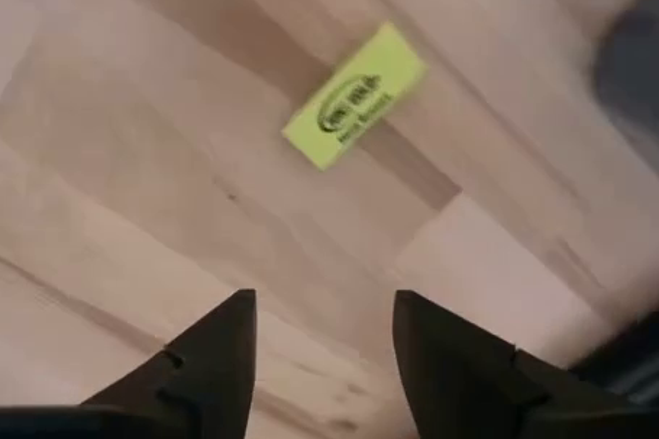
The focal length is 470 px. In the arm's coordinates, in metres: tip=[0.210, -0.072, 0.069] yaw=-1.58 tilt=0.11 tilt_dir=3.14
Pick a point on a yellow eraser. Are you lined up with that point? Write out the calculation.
Yellow eraser: pixel (384, 70)
Spot straight below the gripper: (313, 183)
Gap right in the image ≈ 0.024 m
Gap up in the image ≈ 0.041 m
Image right, in the arm's axes = (cos(yaw), sin(yaw)) = (cos(-1.58), sin(-1.58)) = (-0.009, -1.000)
Image up, in the arm's axes = (-sin(yaw), cos(yaw)) = (1.000, -0.009)
Move = gap right * image right + gap up * image up = 0.024 * (-0.009, -1.000) + 0.041 * (1.000, -0.009) = (0.041, -0.024) m
Goal = tip + move = (0.210, -0.072) + (0.041, -0.024) = (0.251, -0.096) m
Length of the move = sqrt(0.041^2 + (-0.024)^2) = 0.048 m
Lined up (within 0.02 m)? 0.048 >= 0.02, so no
